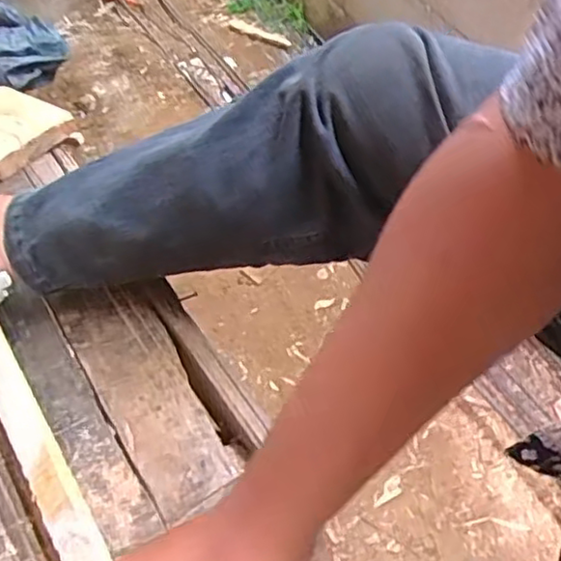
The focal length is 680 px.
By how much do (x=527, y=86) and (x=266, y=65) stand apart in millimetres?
2017

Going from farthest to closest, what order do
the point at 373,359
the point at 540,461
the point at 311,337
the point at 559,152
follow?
the point at 311,337, the point at 540,461, the point at 373,359, the point at 559,152

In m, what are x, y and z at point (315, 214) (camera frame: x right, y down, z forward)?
(0.030, -0.056, 0.578)

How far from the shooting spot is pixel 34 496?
1.762 feet

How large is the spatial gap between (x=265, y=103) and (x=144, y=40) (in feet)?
5.82

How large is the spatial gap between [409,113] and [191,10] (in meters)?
2.24

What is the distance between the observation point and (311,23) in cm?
236.4

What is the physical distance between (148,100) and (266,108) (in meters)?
1.43

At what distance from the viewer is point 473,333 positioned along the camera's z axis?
0.31 metres

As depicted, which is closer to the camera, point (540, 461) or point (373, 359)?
point (373, 359)

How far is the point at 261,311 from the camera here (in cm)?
145.8

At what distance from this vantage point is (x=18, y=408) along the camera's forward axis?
59.2cm

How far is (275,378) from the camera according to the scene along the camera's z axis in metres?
1.37

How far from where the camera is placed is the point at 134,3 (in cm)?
252.8

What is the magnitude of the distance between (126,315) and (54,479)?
184 millimetres

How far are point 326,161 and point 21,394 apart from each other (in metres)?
0.33

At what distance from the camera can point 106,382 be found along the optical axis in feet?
2.04

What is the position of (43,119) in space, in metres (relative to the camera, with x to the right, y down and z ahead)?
(-0.295, -0.201, 0.850)

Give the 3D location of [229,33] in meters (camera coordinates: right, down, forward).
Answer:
(-0.181, -0.874, 2.387)

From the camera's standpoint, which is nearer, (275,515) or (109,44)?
(275,515)

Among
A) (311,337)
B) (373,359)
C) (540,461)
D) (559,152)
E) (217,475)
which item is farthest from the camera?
(311,337)

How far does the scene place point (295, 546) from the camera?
31.4cm

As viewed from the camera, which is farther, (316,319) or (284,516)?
(316,319)
